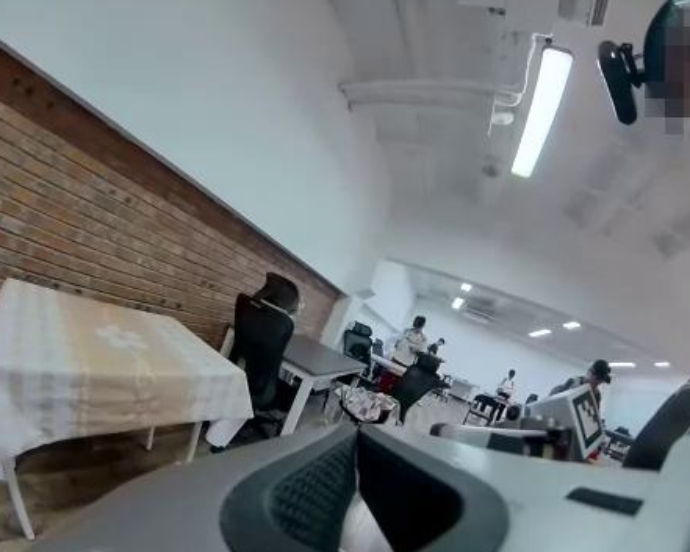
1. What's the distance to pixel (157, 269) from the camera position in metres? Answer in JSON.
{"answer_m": 1.10}
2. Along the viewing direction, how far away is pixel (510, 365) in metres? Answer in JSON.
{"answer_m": 4.38}
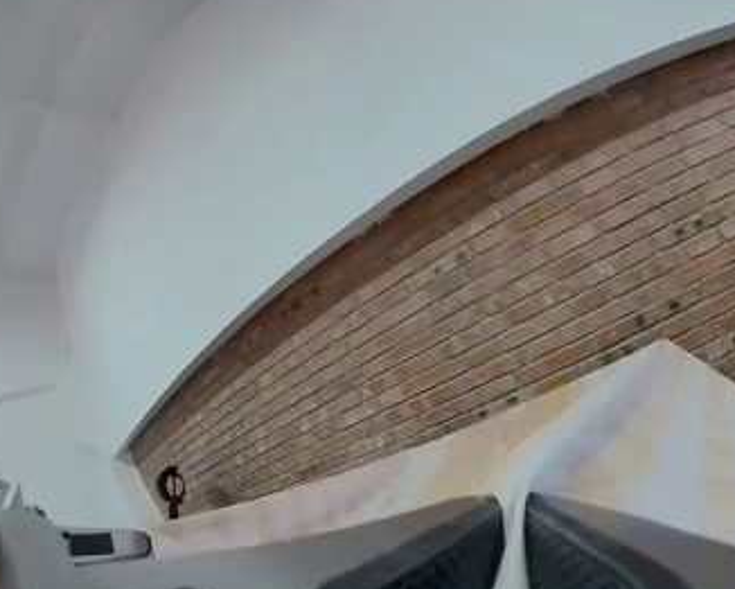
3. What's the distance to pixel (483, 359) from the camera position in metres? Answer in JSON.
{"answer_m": 0.98}
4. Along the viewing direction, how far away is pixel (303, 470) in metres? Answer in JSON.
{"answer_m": 1.46}
